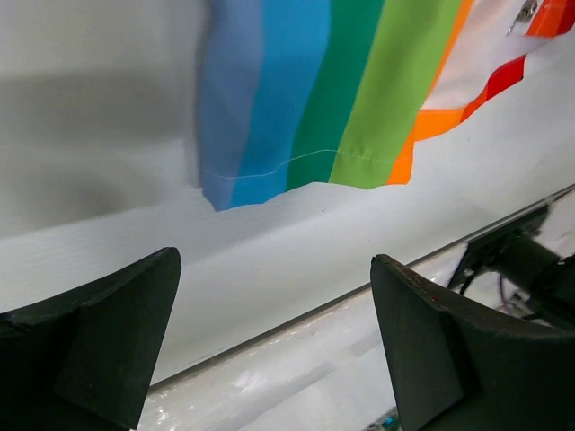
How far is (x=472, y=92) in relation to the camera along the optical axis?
21.9 cm

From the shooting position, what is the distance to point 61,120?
0.406ft

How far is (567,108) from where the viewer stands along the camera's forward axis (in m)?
0.360

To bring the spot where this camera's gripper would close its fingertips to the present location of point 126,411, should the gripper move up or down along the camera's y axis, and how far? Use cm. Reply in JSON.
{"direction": "down", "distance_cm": 4.1}

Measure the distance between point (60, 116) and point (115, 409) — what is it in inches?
3.87

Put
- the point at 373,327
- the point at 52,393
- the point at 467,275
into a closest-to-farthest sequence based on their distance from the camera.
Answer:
the point at 52,393, the point at 373,327, the point at 467,275

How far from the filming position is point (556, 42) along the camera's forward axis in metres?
0.276

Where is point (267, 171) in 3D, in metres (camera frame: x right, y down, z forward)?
(-0.010, -0.023, 0.168)

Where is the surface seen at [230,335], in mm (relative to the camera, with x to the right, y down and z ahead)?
(-42, 86, 259)

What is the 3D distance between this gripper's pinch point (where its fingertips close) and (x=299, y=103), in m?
0.068

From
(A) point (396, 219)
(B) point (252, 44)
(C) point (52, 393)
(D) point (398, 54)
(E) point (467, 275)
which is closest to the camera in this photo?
(C) point (52, 393)

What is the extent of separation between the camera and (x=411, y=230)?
324 millimetres

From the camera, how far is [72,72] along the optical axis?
0.118 meters

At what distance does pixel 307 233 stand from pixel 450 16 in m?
0.143

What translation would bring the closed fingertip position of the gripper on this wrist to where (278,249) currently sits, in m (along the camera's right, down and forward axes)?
(0.000, 0.003, 0.083)

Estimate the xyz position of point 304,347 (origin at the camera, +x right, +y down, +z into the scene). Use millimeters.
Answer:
(15, 120, 328)

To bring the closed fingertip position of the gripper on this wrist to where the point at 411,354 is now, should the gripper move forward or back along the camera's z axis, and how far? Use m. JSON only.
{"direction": "back", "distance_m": 0.048}

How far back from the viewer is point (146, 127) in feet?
0.465

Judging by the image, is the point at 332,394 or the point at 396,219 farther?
the point at 332,394

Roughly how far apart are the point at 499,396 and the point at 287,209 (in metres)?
0.163

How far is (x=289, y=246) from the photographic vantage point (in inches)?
9.35

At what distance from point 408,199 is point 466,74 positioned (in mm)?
108

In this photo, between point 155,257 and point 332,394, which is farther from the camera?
point 332,394

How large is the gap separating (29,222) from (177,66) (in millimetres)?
84

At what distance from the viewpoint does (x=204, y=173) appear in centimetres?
16.3

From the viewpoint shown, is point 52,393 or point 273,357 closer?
point 52,393

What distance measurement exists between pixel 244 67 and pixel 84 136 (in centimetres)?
6.5
